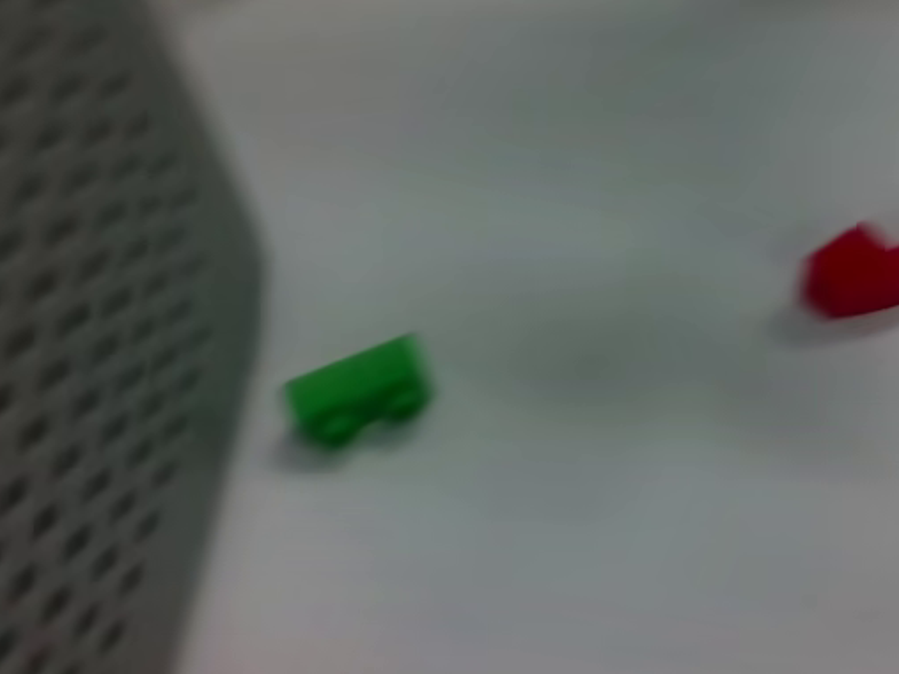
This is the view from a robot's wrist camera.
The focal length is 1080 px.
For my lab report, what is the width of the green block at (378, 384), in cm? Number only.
1.6
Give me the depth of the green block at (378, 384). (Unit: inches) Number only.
9.3
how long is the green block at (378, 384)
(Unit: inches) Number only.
1.2
